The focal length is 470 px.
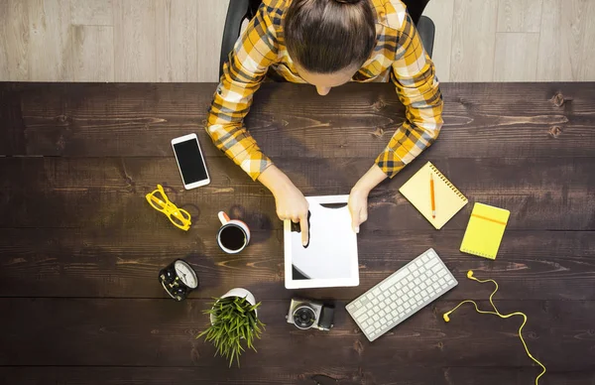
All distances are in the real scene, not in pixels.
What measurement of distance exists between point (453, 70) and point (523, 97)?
2.31 feet

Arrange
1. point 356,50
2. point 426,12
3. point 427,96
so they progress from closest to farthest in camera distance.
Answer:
1. point 356,50
2. point 427,96
3. point 426,12

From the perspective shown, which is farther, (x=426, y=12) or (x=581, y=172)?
(x=426, y=12)

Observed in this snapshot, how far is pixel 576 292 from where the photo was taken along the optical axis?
1371 millimetres

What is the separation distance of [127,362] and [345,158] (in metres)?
0.88

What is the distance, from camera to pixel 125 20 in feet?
6.53

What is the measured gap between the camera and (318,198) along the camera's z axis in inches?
53.2

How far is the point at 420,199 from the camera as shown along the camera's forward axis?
1354mm

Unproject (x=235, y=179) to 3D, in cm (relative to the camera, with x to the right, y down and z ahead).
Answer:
(-18, -4, 136)

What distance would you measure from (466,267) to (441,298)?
11 centimetres

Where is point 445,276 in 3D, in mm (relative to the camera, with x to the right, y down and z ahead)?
(427, 242, 1352)

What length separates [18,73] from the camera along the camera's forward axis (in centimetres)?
201

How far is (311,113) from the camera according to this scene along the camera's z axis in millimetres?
1348

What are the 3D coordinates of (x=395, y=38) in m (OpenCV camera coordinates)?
(0.23, -0.36, 1.09)

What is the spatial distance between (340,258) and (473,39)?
122 centimetres

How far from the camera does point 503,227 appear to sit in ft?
4.44

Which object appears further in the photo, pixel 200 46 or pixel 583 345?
pixel 200 46

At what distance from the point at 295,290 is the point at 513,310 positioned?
2.10 ft

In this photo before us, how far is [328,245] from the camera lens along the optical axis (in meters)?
1.32

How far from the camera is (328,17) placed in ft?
2.89

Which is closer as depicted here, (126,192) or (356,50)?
(356,50)

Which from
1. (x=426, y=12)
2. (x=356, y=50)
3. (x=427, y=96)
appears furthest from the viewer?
(x=426, y=12)

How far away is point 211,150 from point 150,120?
7.7 inches
